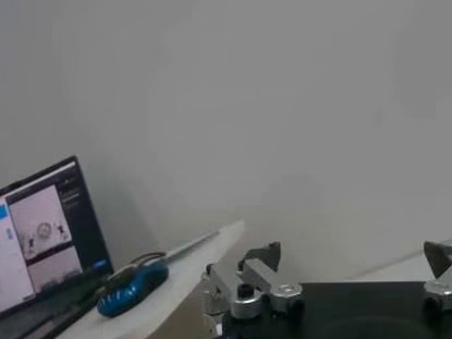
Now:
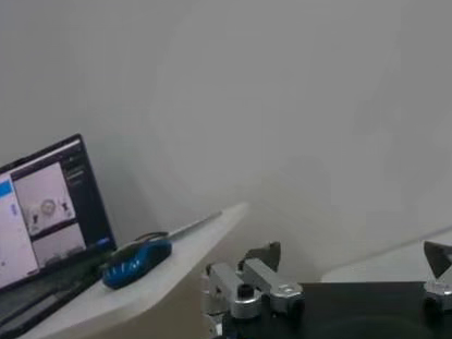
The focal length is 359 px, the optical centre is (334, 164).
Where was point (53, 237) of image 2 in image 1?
[49, 260]
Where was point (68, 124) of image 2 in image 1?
[63, 146]
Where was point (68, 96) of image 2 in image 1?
[63, 117]
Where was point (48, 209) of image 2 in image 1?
[44, 233]
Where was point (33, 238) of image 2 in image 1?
[28, 262]
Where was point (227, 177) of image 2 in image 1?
[224, 194]
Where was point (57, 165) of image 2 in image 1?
[52, 187]
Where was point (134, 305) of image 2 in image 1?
[130, 335]
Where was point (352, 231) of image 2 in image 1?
[351, 246]
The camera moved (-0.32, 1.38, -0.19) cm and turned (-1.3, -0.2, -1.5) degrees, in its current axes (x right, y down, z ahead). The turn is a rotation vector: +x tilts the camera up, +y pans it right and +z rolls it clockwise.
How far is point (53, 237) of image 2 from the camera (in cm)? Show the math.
In image 1: (49, 260)
Lens distortion: too large to triangulate
Depth by eye ≈ 68.5 cm
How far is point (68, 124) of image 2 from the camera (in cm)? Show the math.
In image 1: (63, 146)
Lens distortion: small
Corrected for the turn = (63, 146) rotated by (1.3, 0.2, 1.5) degrees = (65, 131)
Shift in y = 131 - 124 = 7 px, too small to triangulate
Depth by eye ≈ 77.2 cm
